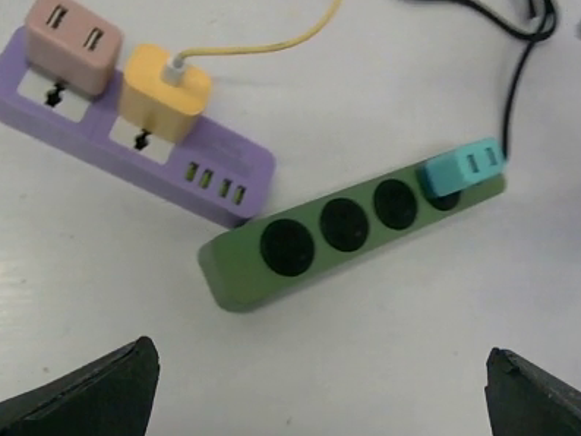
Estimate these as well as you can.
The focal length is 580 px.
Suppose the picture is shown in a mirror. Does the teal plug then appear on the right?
no

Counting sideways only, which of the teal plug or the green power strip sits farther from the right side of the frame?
the green power strip

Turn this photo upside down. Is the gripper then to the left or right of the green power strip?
left

